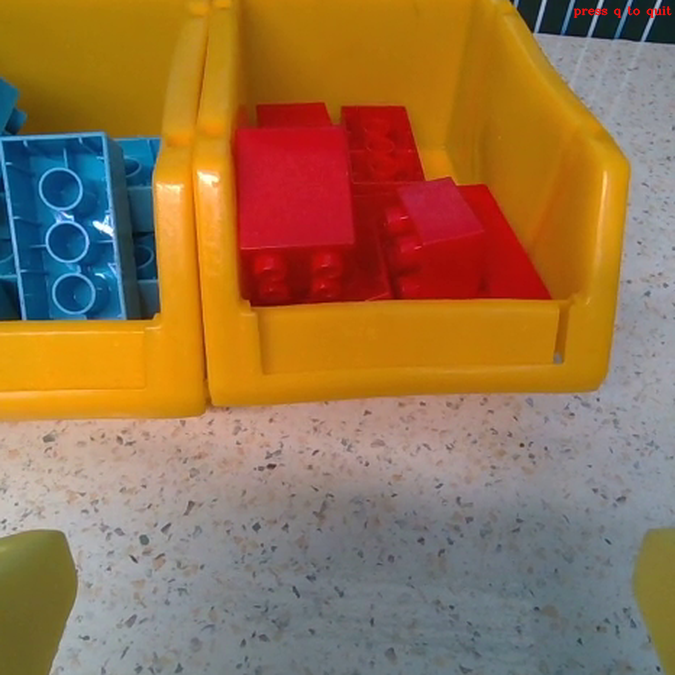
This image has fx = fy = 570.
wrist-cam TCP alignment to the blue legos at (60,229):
left by 9.2 cm, up by 2.7 cm
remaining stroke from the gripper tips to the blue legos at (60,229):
10.8 cm
